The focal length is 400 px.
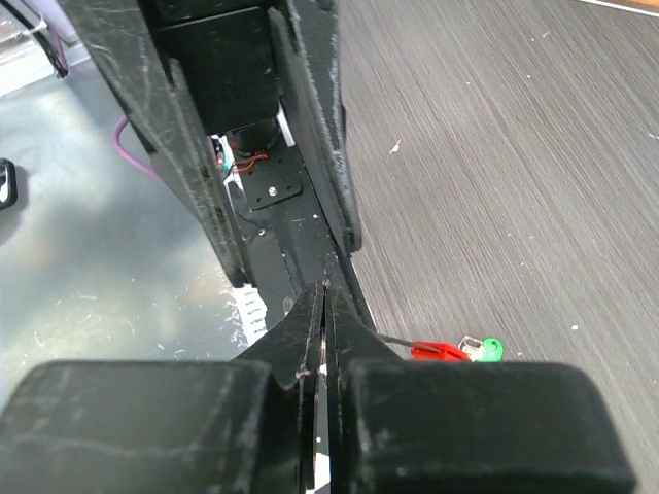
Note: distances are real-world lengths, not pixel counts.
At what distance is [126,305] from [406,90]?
438 millimetres

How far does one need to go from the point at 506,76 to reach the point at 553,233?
207 mm

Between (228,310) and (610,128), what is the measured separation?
1.588ft

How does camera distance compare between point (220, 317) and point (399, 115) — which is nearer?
point (220, 317)

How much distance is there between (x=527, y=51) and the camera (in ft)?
1.639

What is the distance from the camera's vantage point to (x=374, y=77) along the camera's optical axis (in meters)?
0.524

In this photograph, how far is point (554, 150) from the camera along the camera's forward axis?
0.458 meters

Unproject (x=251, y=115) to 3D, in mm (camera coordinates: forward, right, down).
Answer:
(174, -34, -56)

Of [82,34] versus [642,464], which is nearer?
[82,34]

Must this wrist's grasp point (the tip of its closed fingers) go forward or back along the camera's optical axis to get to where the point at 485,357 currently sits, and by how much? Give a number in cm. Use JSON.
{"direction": "forward", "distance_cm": 25.6}

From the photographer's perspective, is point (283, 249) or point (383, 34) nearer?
point (283, 249)

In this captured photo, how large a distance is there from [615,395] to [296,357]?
42.6cm

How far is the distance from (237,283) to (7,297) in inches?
21.68

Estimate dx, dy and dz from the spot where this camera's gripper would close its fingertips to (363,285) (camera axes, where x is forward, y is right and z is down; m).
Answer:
(0.300, 0.039, 0.025)

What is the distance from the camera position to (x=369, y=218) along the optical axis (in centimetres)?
47.1

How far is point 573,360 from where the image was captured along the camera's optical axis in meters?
0.394

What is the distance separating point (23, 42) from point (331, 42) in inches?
30.39

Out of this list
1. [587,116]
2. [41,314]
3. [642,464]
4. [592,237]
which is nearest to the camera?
[642,464]

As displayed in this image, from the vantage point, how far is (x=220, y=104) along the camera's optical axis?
6.44 inches

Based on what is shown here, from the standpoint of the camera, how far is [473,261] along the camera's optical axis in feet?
1.434

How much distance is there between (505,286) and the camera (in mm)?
424

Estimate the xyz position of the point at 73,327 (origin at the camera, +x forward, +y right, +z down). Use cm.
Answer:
(48.8, -31.5, 10.0)

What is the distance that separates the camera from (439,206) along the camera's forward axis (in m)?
0.461

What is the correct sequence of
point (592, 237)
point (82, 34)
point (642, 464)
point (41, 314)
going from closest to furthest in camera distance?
point (82, 34)
point (642, 464)
point (592, 237)
point (41, 314)

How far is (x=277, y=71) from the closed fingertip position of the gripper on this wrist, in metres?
0.090

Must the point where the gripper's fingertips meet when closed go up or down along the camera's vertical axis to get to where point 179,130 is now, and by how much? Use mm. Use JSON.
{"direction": "up", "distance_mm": 52}

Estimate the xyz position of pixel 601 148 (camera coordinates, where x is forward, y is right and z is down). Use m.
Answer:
(0.450, 0.305, -0.110)
